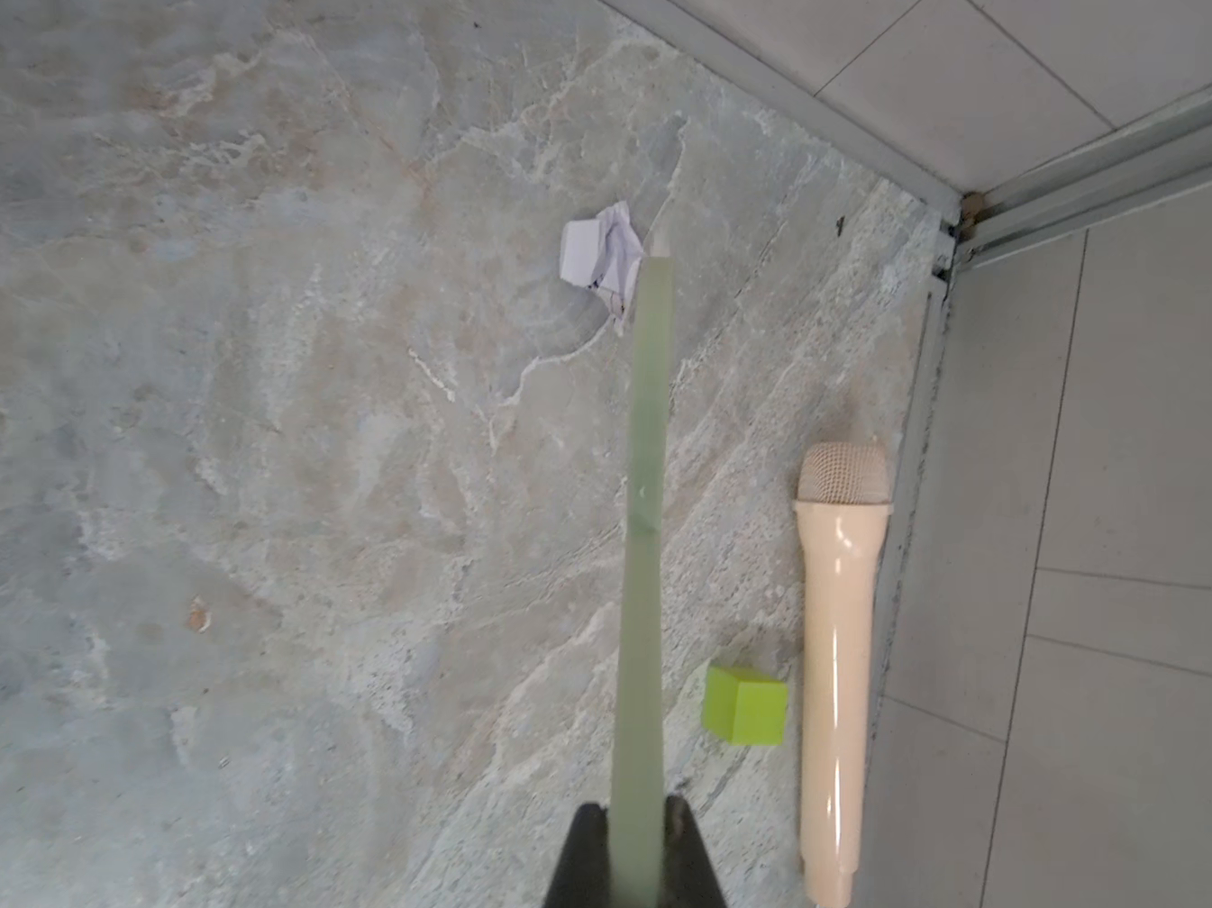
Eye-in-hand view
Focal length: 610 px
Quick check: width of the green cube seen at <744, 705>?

4.2 cm

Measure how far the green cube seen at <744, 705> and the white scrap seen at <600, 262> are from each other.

21.0 cm

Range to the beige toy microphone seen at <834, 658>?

31.7 cm

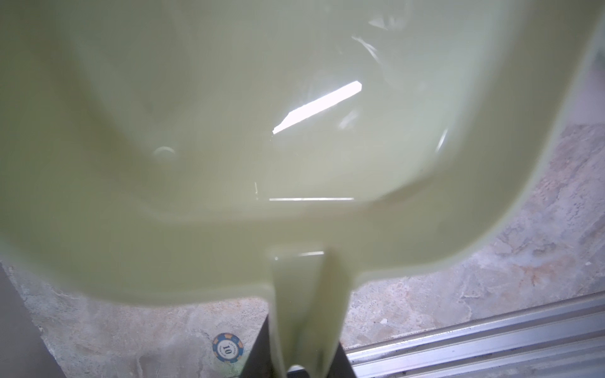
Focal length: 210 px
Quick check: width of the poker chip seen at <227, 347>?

4.1 cm

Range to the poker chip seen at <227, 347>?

27.0 cm

